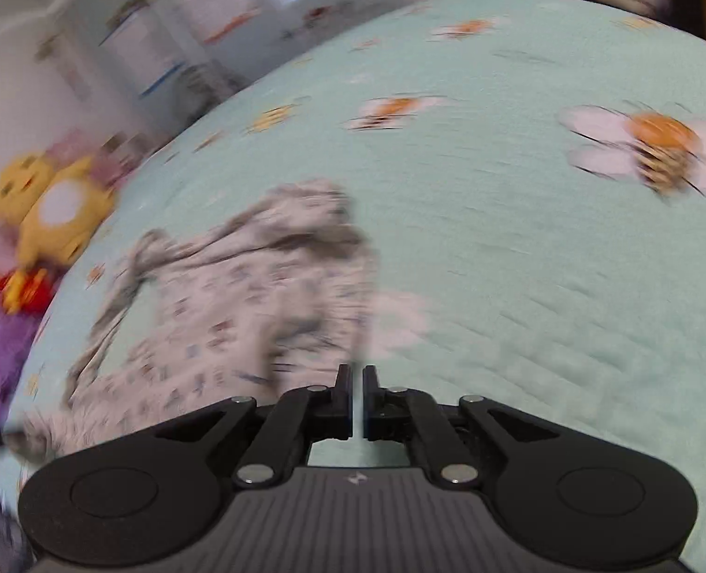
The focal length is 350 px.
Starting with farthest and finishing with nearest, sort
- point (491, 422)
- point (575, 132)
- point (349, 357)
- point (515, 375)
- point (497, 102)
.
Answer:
point (497, 102), point (575, 132), point (349, 357), point (515, 375), point (491, 422)

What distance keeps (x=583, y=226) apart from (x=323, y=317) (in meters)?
0.175

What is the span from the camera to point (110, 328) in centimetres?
41.3

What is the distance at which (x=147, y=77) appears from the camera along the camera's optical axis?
1779 millimetres

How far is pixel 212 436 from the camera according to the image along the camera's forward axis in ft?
0.220

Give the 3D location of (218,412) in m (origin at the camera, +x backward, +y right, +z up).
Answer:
(-0.081, -0.035, -0.032)

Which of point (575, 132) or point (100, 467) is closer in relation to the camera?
point (100, 467)

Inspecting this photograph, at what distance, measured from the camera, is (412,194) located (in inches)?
11.13

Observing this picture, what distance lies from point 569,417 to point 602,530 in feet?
0.373

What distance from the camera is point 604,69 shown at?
0.913ft

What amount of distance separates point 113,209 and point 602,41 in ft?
5.256

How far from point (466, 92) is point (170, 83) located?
2.356m

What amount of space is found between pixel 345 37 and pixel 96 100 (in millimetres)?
1858

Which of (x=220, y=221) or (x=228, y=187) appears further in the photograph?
(x=228, y=187)

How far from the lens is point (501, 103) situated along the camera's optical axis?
1.037 ft

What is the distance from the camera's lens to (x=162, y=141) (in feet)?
6.942

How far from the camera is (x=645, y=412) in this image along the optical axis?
10.8cm

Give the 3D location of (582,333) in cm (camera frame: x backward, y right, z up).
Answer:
(-14.7, 11.6, -2.4)

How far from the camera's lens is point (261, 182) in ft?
1.525

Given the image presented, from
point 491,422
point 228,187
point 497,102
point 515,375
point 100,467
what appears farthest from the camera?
point 228,187

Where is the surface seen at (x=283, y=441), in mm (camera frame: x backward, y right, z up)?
(-68, -15, -33)

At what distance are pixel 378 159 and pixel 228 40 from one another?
84.52 inches

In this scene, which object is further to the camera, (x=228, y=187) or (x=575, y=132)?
(x=228, y=187)
